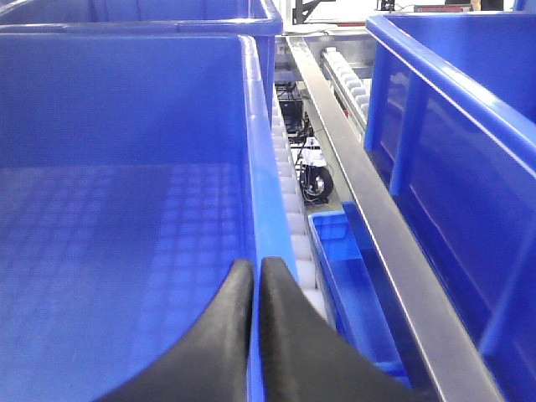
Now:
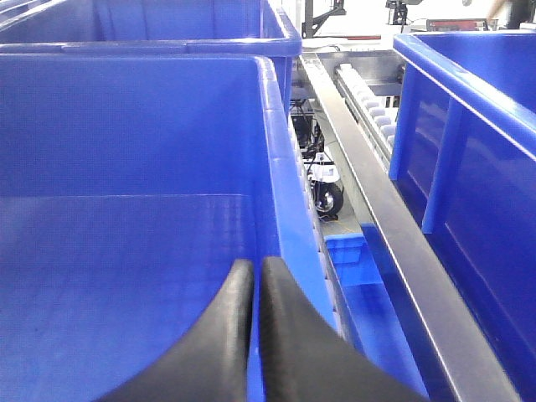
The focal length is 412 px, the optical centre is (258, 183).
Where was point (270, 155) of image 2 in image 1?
[248, 114]
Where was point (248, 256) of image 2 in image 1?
[234, 216]
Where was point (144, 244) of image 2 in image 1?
[140, 208]
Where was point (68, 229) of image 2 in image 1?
[69, 195]
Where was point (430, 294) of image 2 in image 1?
[390, 240]
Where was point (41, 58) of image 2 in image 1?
[43, 36]
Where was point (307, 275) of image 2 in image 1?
[270, 195]
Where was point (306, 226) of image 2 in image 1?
[272, 164]
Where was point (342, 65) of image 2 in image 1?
[327, 49]
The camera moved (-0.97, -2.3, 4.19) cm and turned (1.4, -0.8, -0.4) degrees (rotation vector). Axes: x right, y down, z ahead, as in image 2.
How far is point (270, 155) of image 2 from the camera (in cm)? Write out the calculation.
Same point in image 1: (248, 114)
Lens distortion: small
With the camera's turn undone = (248, 114) rotated by (-1.4, 0.8, 0.4) degrees = (254, 124)
Disparity in y = 124 − 155 = -31 px
Pixels from centre = 124 − 183 = -59 px
Depth = (focal length × move down − pixels from centre × move ahead) / disparity = (412 × (-2.3) − (-59) × 4.19) / (-31) = (-947.6 − (-247.21)) / (-31) = -700.39 / (-31) = 22.6 cm
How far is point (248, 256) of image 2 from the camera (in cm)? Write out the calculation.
Same point in image 1: (234, 216)
Lens distortion: small
With the camera's turn undone = (234, 216) rotated by (-1.4, 0.8, 0.4) degrees = (239, 226)
Disparity in y = 226 − 256 = -30 px
Pixels from centre = 226 − 183 = 43 px
Depth = (focal length × move down − pixels from centre × move ahead) / disparity = (412 × (-2.3) − 43 × 4.19) / (-30) = (-947.6 − 180.17) / (-30) = -1127.77 / (-30) = 37.6 cm
